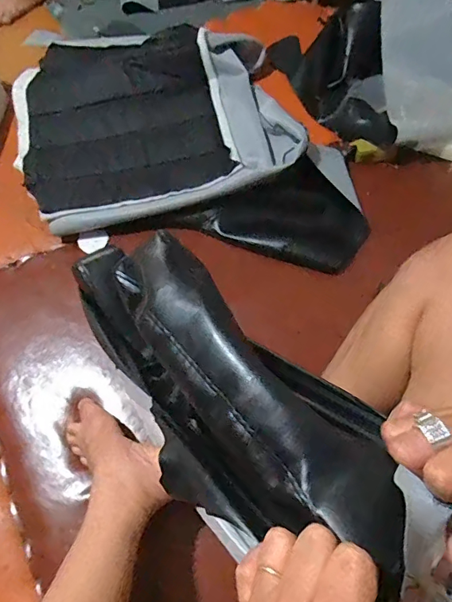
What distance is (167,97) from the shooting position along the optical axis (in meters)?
0.904

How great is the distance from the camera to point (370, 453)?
0.276 meters

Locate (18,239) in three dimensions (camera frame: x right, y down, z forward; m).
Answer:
(-0.401, -0.118, 0.869)

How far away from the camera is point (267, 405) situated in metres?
0.292

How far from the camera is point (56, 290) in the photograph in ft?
2.673

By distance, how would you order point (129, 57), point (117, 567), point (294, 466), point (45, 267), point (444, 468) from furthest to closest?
1. point (129, 57)
2. point (45, 267)
3. point (117, 567)
4. point (294, 466)
5. point (444, 468)

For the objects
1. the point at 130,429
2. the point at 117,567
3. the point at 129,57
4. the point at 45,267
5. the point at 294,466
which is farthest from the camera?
the point at 129,57

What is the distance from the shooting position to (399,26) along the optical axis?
0.926 meters

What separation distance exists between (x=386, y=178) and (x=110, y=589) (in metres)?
0.818

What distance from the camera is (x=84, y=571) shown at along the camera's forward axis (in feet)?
1.525

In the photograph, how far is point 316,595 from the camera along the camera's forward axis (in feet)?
0.705

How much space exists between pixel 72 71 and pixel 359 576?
1111 mm

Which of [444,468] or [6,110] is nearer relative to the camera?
[444,468]

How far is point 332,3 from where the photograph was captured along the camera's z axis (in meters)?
1.149

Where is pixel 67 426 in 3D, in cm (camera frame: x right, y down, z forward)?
(-24.4, 19.3, 69.1)

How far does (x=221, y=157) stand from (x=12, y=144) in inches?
17.14

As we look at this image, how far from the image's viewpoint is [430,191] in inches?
34.74

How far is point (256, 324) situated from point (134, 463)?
12.20 inches

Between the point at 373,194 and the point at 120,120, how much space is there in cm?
52.5

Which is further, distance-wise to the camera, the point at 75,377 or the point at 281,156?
the point at 281,156

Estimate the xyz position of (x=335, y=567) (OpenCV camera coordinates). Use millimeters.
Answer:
(52, 128, 216)

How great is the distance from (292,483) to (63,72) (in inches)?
41.63

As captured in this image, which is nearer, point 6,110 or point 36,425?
point 36,425
